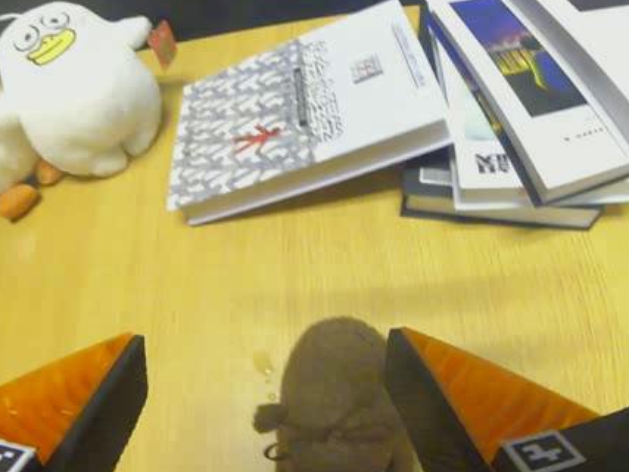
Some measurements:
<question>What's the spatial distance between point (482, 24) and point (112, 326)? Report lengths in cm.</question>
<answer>44.3</answer>
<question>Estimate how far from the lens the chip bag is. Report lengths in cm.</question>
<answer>Chip bag not visible</answer>
